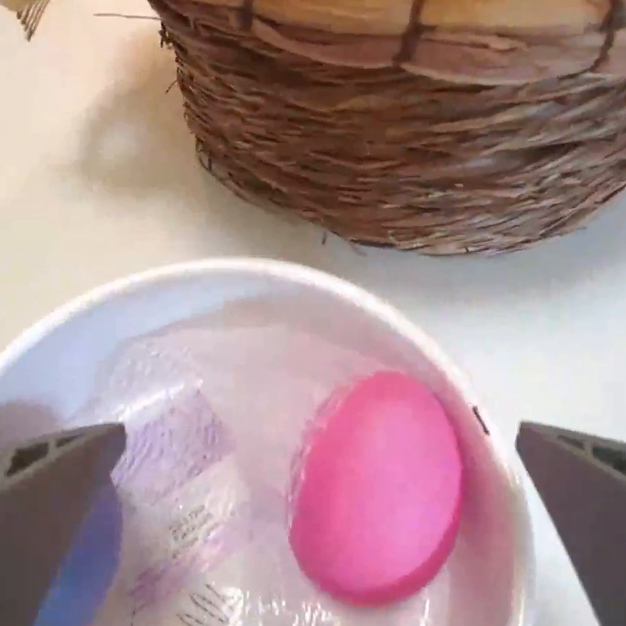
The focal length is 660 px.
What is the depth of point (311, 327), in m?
0.173
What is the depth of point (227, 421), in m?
0.180
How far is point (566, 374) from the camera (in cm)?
21.0
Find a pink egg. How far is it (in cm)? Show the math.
Position in the image: (377, 501)
Endpoints: (355, 603), (405, 375)
Size in the image = sqrt((405 - 355)^2 + (603 - 375)^2) = 233 px
True size: about 5.1 cm
Distance from the camera = focal length * true size / size in the image = 660 * 5.1 / 233 = 14.4 cm
